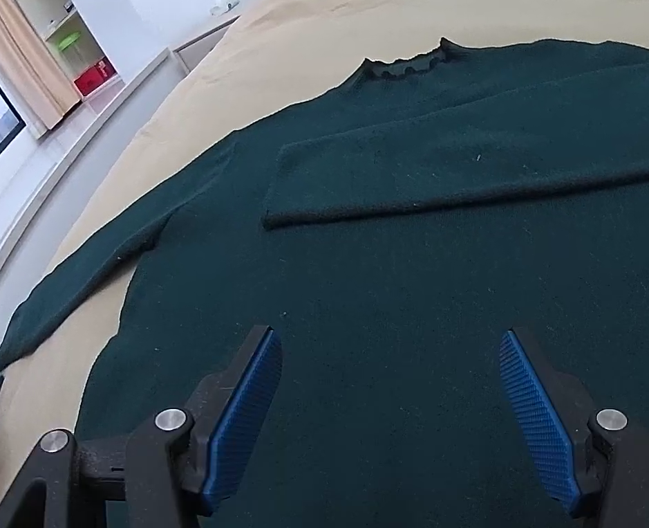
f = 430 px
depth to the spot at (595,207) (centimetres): 20.7
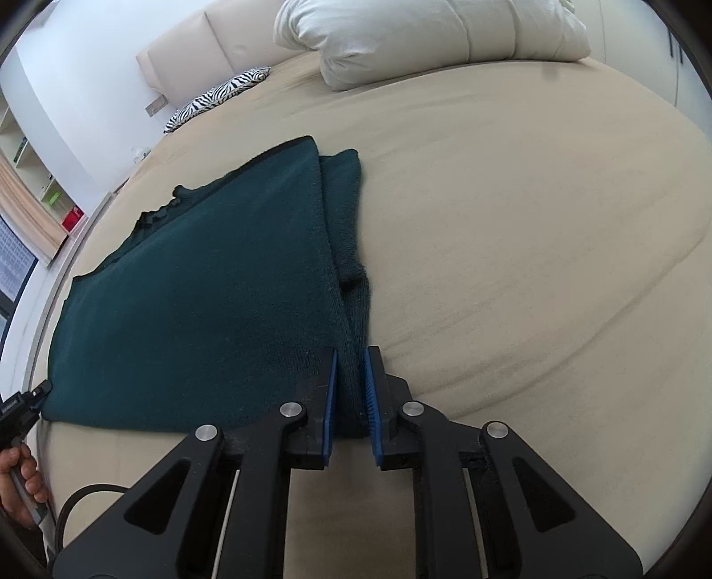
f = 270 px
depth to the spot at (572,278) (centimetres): 11.2
